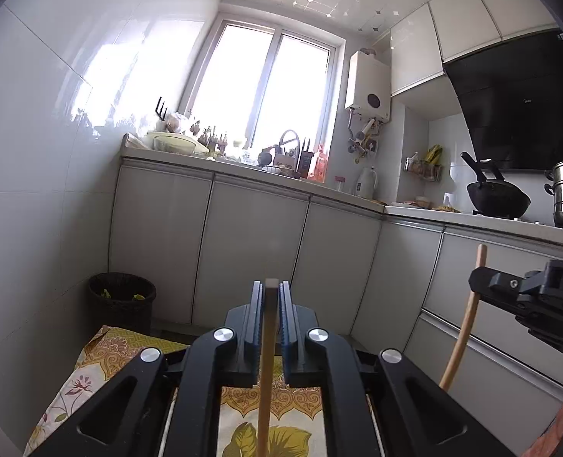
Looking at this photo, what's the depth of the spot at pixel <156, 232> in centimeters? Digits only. 83.6
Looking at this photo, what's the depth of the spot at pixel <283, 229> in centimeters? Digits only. 97.0
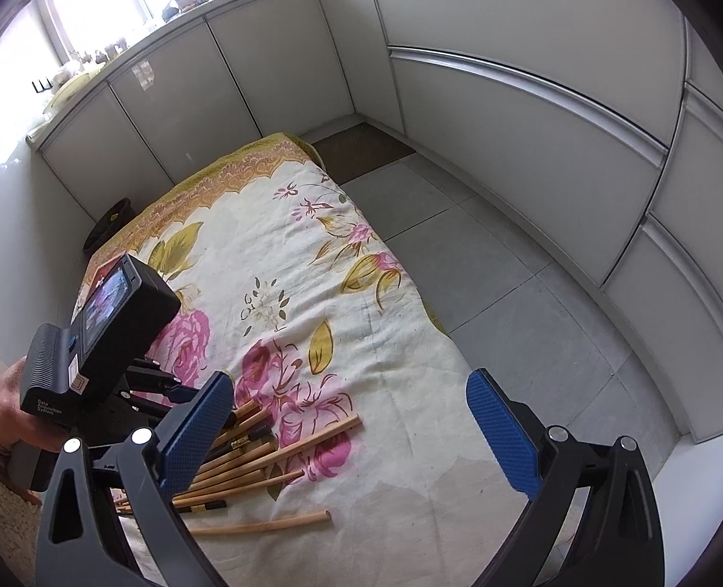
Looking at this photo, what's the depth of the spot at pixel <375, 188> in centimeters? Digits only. 86.9
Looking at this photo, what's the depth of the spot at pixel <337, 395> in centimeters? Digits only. 22.4
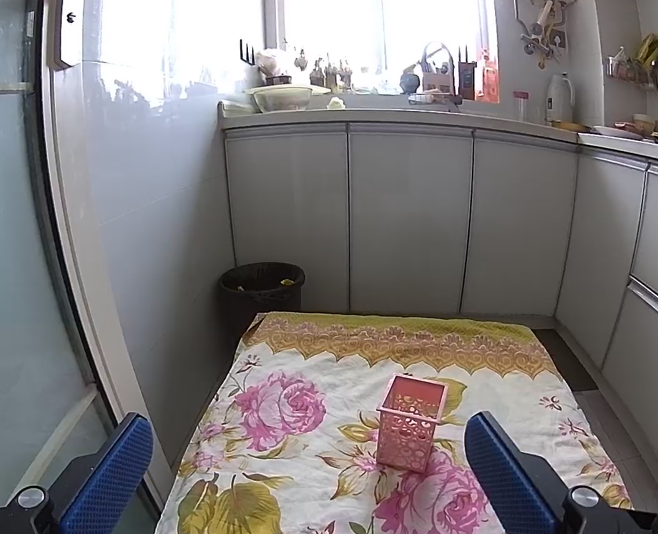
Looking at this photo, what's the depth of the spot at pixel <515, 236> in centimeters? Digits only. 122.2
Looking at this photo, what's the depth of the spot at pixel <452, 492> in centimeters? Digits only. 40.2
